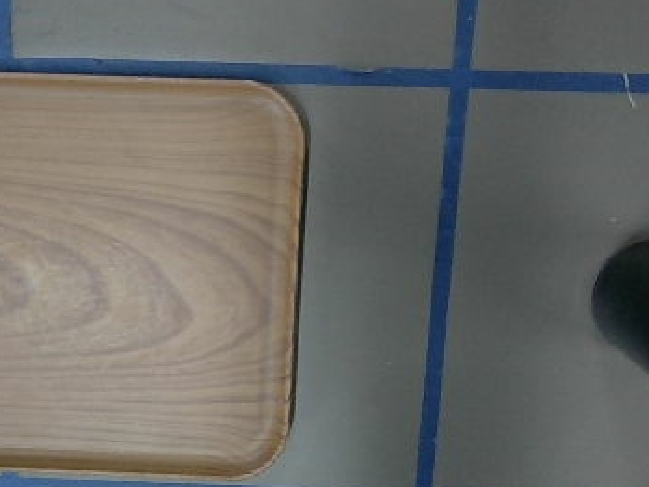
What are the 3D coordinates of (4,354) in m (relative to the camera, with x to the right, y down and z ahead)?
(-0.179, 0.062, 0.467)

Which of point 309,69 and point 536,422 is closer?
point 309,69

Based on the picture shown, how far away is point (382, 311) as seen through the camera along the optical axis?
1.575 ft

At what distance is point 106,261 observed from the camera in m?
0.46

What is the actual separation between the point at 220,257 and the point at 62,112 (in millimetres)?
114

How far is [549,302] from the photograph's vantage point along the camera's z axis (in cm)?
48.7

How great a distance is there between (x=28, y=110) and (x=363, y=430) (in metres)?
0.26

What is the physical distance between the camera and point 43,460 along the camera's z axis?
479 mm

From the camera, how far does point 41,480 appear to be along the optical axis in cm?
48.2

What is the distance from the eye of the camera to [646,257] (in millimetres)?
460

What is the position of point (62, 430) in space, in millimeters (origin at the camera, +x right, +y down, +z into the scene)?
(-150, 107, 477)

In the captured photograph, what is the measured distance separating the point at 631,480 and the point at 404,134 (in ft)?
0.78

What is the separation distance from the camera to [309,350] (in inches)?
18.92

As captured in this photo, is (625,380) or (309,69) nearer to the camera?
(309,69)

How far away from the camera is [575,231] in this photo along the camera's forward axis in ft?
1.58

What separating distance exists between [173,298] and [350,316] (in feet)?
0.32

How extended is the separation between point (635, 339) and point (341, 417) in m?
0.16

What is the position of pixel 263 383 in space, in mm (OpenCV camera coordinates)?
(-34, 79, 480)

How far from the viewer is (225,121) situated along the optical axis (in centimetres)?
45.5

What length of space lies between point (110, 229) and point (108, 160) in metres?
0.04
